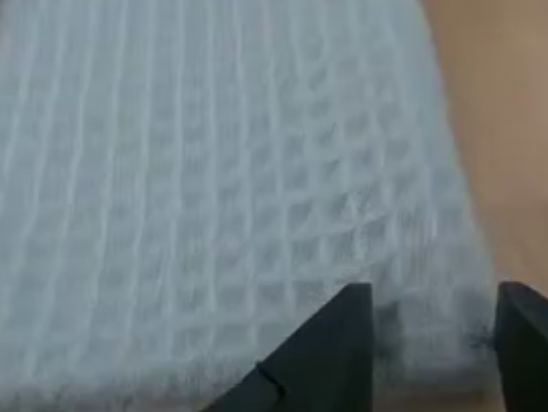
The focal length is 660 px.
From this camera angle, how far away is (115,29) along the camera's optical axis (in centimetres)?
17.5

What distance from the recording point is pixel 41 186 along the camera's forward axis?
0.486 ft

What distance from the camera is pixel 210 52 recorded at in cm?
16.5

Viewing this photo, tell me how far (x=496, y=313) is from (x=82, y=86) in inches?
4.35

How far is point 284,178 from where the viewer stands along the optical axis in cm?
13.9

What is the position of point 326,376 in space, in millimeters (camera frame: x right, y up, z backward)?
(6, -19, -73)

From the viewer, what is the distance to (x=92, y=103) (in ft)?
0.528

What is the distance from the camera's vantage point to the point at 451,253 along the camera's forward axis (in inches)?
4.76

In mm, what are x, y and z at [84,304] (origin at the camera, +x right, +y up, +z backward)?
(-34, -18, -129)

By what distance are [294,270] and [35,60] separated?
3.56 inches

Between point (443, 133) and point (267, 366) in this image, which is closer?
point (267, 366)

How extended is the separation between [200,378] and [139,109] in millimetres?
69

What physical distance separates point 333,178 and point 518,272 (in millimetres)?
42

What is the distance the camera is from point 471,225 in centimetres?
12.4

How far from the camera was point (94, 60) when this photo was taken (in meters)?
0.169

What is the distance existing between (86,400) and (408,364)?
0.181ft

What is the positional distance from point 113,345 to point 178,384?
0.048 feet

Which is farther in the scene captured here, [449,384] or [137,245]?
[137,245]

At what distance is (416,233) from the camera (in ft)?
0.410

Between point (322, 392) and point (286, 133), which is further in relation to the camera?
point (286, 133)

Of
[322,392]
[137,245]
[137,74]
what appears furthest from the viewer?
[137,74]

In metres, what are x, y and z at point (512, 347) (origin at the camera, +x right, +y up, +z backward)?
(0.035, -0.021, -0.092)

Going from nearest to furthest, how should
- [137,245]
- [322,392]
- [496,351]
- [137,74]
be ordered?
[322,392] < [496,351] < [137,245] < [137,74]
